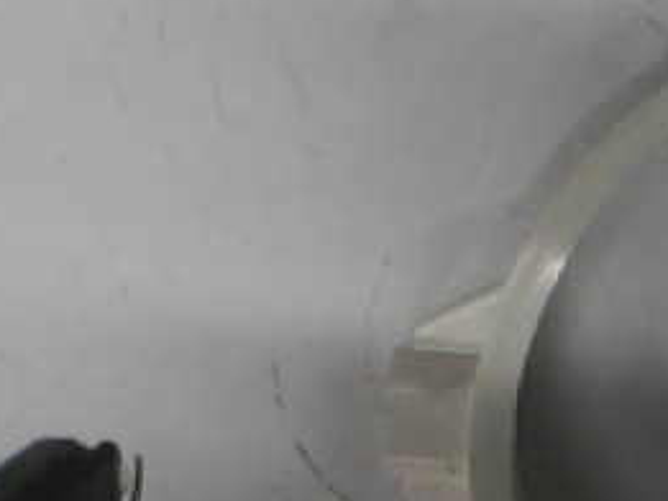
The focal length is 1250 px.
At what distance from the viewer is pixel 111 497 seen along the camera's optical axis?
0.382 feet

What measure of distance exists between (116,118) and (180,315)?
30 mm

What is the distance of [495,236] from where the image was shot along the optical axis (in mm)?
178

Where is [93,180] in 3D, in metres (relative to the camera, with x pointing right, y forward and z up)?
(-0.035, 0.188, 0.010)

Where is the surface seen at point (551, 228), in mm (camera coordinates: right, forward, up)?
(30, 172, 3)

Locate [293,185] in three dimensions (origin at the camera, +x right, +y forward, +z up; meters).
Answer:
(-0.006, 0.183, 0.009)

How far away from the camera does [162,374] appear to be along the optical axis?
0.189 meters

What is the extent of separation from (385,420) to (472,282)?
24 millimetres

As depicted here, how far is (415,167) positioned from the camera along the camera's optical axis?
18.0 cm

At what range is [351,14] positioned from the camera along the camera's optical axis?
180mm

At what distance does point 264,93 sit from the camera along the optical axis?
0.600 ft

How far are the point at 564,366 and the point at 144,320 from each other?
0.062 meters

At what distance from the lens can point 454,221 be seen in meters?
0.179

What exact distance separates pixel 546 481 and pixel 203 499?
0.166 ft

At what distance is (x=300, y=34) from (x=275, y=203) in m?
0.025

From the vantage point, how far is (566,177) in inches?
6.92

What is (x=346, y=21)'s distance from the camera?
180 mm

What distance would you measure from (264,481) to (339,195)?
0.044m
